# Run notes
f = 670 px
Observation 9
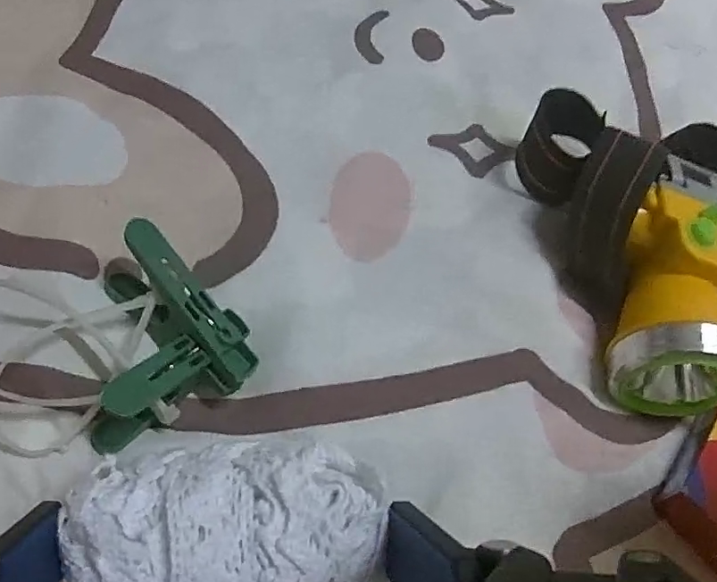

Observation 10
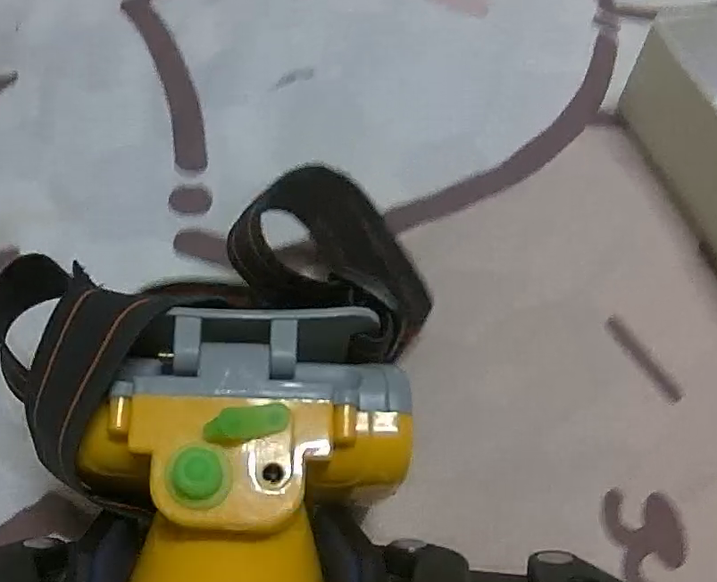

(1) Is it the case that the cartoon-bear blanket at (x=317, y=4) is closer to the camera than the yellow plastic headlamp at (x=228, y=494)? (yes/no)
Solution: No
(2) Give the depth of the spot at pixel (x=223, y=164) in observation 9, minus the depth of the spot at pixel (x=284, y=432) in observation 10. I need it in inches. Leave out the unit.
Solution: 4.3
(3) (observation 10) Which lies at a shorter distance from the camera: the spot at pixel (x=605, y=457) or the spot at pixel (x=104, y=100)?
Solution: spot at pixel (x=605, y=457)
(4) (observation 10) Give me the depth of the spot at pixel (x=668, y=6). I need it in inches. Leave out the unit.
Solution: 12.8
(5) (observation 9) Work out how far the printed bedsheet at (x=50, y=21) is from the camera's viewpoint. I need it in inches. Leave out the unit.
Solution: 9.6
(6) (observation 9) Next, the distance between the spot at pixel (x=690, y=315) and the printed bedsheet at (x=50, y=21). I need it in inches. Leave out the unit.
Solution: 10.4
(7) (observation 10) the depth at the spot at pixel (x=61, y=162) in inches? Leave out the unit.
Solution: 9.0
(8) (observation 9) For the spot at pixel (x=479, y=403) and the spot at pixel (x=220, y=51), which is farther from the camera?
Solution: spot at pixel (x=220, y=51)
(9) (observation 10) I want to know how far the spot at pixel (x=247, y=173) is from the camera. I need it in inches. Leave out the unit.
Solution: 9.1
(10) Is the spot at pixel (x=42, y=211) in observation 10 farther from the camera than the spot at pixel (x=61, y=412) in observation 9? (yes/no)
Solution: Yes
